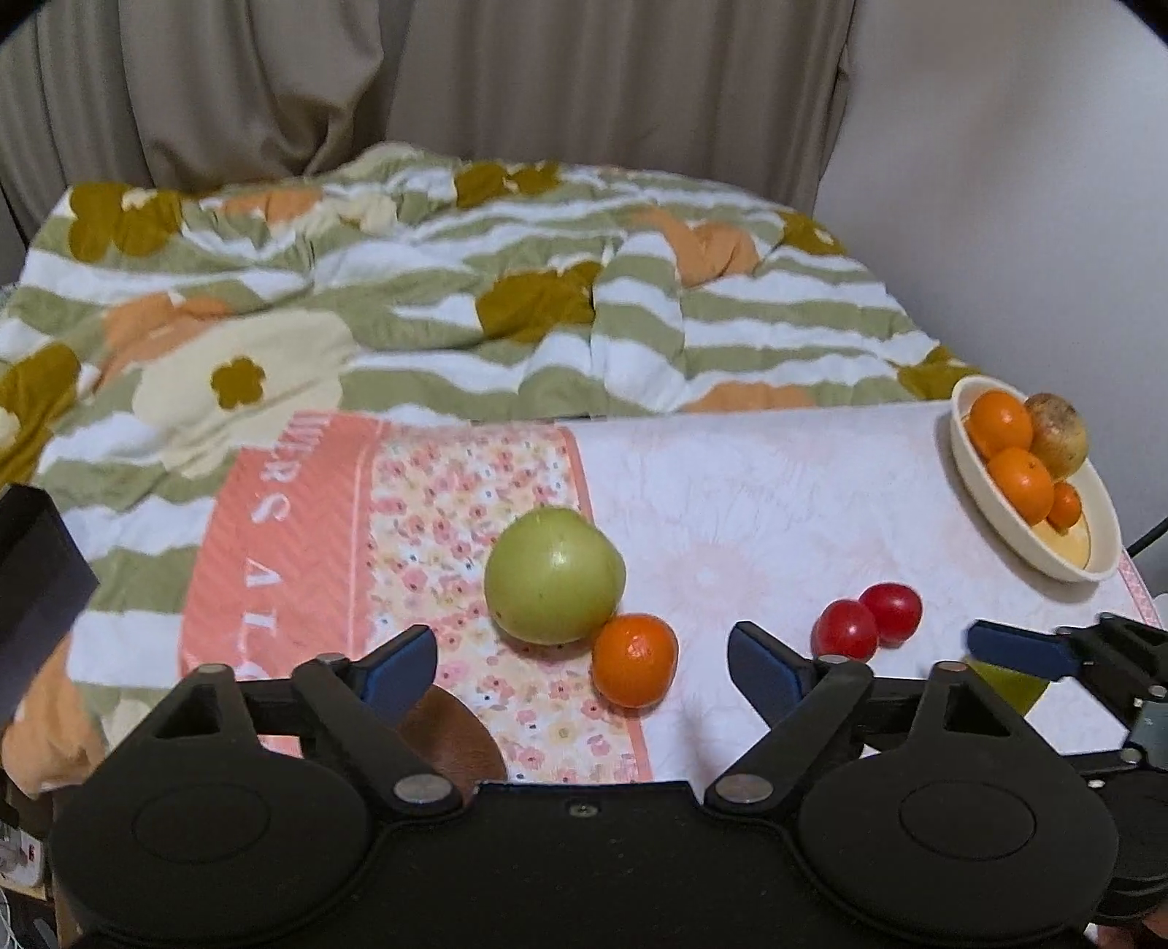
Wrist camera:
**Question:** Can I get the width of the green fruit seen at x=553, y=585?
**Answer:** roughly 5.2 cm

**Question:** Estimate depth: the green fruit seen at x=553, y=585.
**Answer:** roughly 19.5 cm

